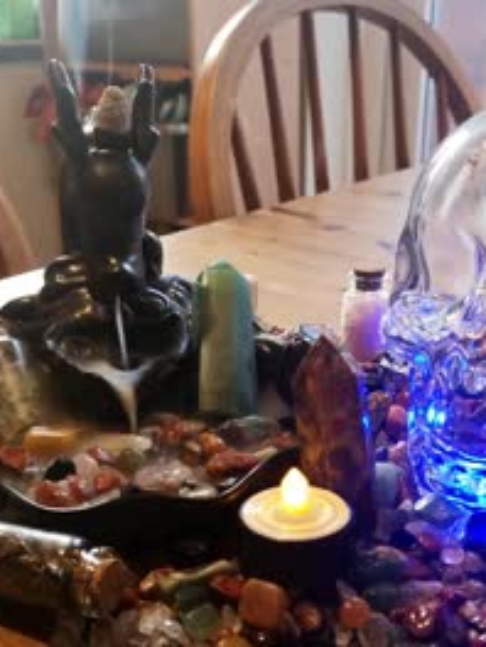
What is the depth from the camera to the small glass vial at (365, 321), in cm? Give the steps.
Opposite edges: (367, 268), (358, 362)
Actual size parallel to the image plane: about 7.5 cm
Apparent size = sqrt((367 - 358)^2 + (362 - 268)^2) = 94 px
Focal length: about 920 px
Depth = focal length * actual size / apparent size = 920 * 7.5 / 94 = 73.4 cm
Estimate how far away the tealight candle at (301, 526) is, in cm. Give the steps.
Opposite edges: (295, 467), (295, 594)
Actual size parallel to the image plane: about 6.2 cm
Apparent size = 594 - 467 = 127 px
Depth = focal length * actual size / apparent size = 920 * 6.2 / 127 = 44.9 cm
